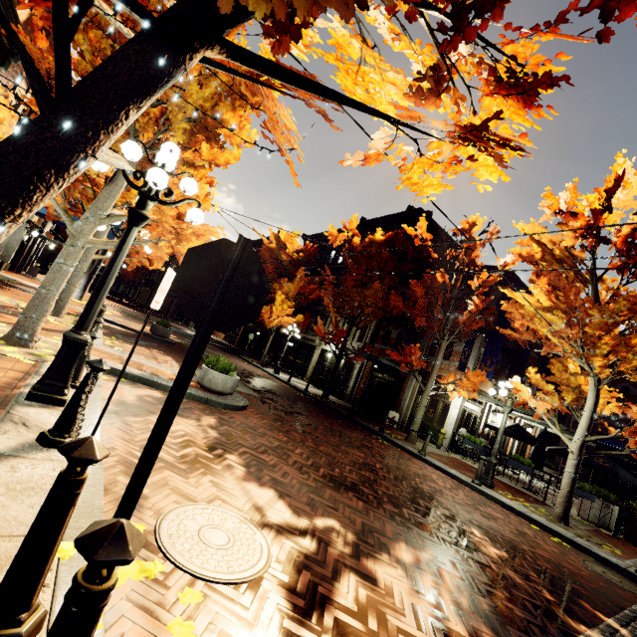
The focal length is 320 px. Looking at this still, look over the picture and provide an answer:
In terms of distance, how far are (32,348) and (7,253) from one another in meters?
19.4

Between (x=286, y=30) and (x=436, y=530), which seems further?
(x=436, y=530)

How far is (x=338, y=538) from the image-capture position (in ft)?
12.0

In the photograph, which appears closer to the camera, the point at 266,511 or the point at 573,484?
the point at 266,511

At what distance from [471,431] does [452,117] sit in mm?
17794

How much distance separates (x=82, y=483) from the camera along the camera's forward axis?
1496mm

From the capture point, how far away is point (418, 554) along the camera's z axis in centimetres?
403

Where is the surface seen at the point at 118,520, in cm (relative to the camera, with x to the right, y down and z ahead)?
(-66, 67, 106)

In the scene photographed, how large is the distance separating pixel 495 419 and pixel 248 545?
1914cm

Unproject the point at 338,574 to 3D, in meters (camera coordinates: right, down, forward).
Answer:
(0.19, 2.42, 3.00)

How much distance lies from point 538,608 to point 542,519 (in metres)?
5.99

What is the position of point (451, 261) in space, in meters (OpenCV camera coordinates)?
(5.80, -2.50, 13.91)

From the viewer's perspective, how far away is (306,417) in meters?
10.6

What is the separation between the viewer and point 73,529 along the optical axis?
2.11 meters

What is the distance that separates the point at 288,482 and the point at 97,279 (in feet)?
171

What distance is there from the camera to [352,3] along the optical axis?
4.03 feet

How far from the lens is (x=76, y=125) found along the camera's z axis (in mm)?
1304

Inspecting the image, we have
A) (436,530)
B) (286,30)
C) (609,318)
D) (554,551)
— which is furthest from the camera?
(609,318)

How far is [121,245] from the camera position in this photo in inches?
164

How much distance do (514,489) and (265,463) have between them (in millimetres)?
11612

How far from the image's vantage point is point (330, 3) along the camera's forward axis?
122cm

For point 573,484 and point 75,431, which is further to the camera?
point 573,484

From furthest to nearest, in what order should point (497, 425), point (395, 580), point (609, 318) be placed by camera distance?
point (497, 425), point (609, 318), point (395, 580)
